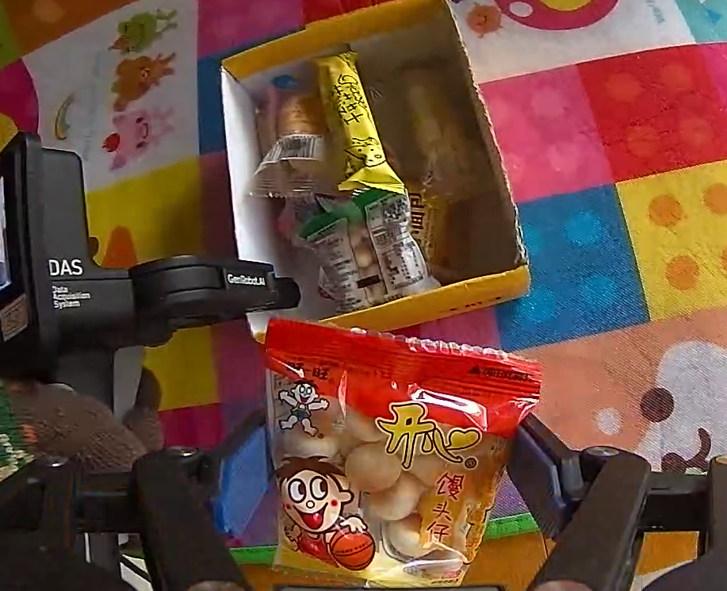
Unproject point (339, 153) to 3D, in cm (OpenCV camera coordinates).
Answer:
(-1.4, -8.2, 33.9)

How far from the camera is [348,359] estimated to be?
4.90 inches

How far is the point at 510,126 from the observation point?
0.396 metres

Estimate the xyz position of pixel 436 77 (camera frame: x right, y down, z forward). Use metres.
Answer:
(0.047, -0.144, 0.374)

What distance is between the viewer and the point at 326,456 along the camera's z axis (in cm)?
12.5

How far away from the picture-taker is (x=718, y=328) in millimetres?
332

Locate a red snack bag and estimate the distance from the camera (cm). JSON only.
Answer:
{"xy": [391, 454], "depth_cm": 12.2}

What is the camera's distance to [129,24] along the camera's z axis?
49.7cm

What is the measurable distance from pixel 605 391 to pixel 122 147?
16.67 inches

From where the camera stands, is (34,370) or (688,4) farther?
(688,4)

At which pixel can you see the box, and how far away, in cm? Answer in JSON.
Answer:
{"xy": [335, 26], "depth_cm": 35.4}

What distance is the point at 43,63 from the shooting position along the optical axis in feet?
1.674

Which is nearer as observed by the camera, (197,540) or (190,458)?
(197,540)

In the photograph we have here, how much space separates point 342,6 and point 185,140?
168 millimetres

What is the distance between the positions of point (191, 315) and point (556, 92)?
0.973 feet

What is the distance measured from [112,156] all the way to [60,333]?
32.7 centimetres

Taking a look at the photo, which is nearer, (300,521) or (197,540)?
(197,540)

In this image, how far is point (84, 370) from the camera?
22.9 cm

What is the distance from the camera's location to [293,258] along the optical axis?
1.249 feet
